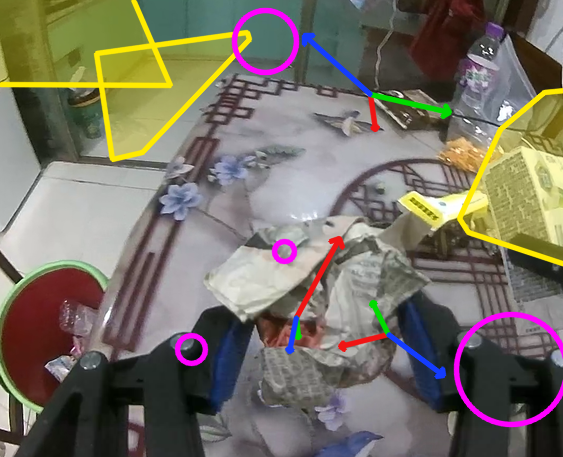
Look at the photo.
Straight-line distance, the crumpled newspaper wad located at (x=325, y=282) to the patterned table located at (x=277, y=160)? 16.1 inches.
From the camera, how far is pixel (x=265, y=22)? 84.0 inches.
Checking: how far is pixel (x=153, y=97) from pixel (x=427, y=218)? 84.1 inches.
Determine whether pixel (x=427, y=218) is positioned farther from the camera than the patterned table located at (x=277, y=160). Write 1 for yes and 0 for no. 0
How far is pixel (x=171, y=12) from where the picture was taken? 82.7 inches.
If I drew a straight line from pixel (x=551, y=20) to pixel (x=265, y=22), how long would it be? 80.9 inches.
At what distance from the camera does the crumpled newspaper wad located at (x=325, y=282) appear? 3.8 inches.
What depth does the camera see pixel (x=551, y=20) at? 23.1 inches.
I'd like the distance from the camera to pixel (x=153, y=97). 78.5 inches.
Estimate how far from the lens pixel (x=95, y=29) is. 63.1 inches.
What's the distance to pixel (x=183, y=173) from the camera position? 17.9 inches.
